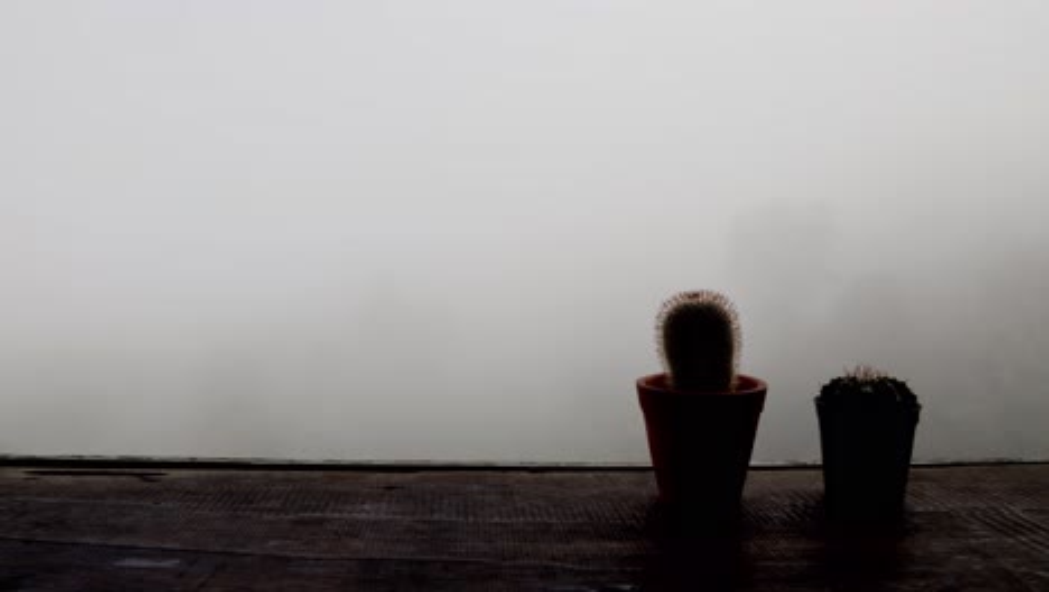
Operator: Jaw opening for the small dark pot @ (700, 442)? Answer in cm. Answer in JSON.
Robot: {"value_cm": 7}
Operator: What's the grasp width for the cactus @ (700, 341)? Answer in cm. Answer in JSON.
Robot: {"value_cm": 4}
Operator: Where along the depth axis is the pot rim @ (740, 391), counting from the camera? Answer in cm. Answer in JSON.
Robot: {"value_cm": 74}
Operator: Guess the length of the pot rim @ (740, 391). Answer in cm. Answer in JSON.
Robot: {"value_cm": 7}
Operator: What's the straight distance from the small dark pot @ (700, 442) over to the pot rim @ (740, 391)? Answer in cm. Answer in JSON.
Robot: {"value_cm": 4}
